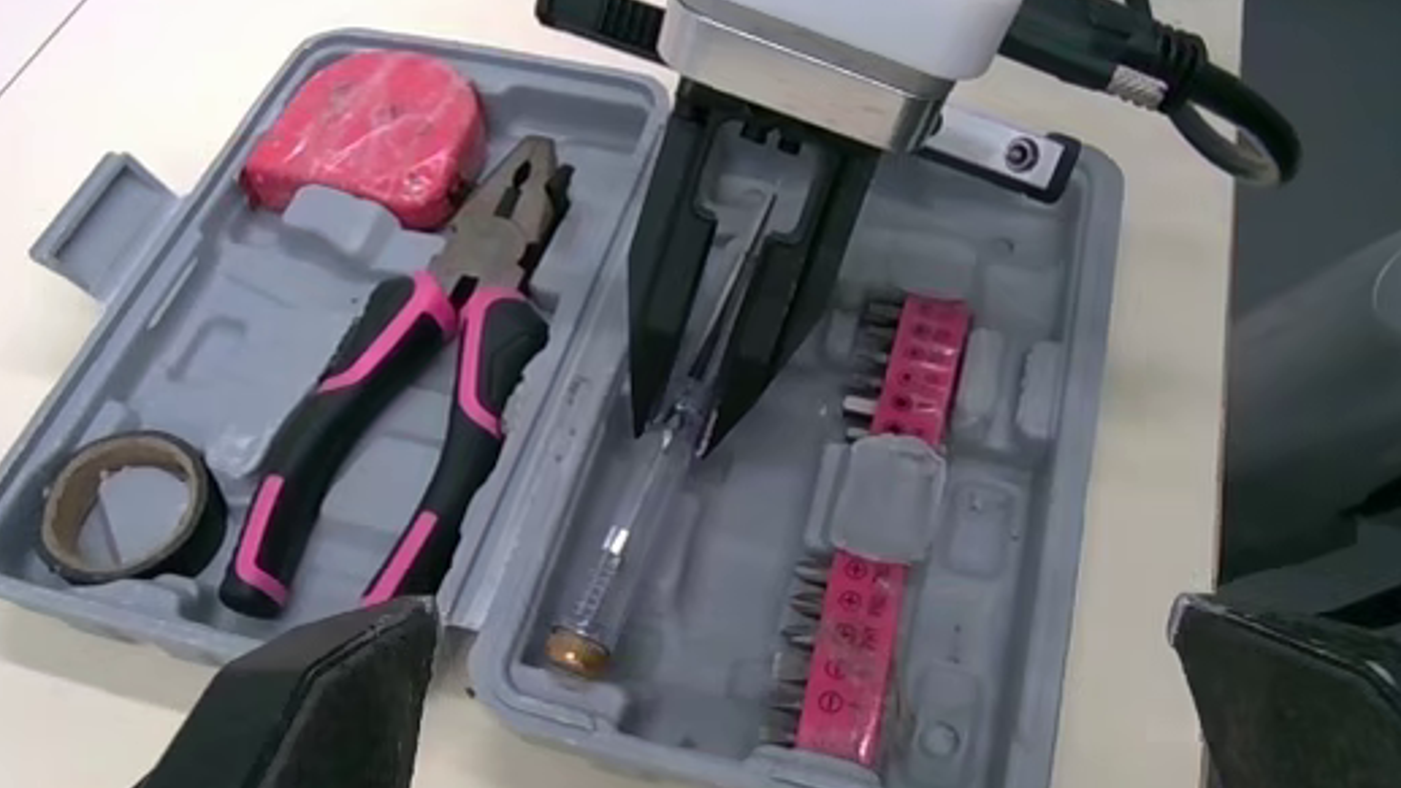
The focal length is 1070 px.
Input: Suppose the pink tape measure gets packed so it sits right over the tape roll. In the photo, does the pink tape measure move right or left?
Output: left
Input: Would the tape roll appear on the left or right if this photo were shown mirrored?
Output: right
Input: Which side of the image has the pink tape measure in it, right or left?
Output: left
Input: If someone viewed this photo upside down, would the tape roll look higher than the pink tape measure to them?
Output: yes
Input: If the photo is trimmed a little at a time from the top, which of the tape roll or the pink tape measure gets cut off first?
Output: the pink tape measure
